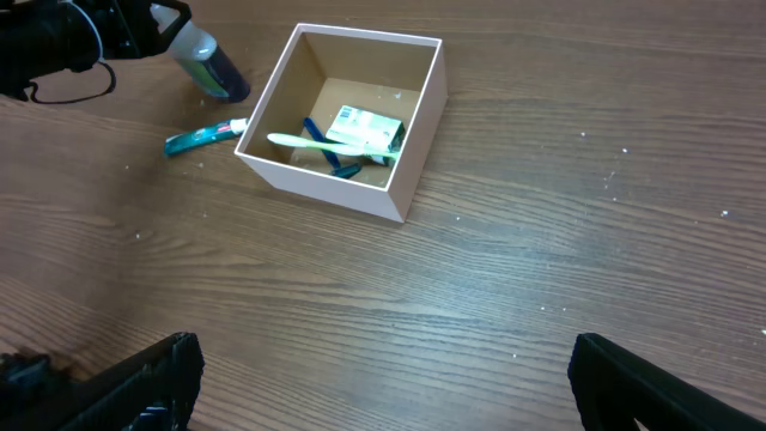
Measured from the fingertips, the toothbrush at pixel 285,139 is 41.3 centimeters away.
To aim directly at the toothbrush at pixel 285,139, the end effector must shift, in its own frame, down.
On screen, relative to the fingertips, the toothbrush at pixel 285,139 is higher.
